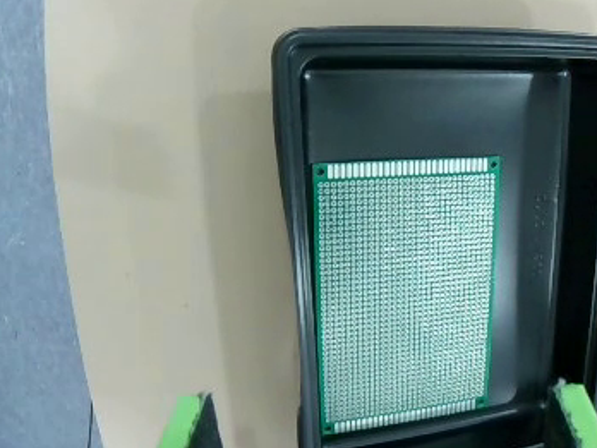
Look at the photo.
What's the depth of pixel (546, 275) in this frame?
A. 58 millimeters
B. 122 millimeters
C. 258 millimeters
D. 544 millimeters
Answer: C. 258 millimeters
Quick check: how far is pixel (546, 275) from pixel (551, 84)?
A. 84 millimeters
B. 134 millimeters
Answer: A. 84 millimeters
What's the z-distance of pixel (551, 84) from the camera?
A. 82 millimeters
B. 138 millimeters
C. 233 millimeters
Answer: C. 233 millimeters
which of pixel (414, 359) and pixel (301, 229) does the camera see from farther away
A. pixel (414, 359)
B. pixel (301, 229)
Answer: A. pixel (414, 359)
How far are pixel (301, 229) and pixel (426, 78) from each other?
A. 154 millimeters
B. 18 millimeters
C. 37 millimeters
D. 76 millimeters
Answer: D. 76 millimeters
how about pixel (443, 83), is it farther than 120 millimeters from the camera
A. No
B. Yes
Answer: B. Yes
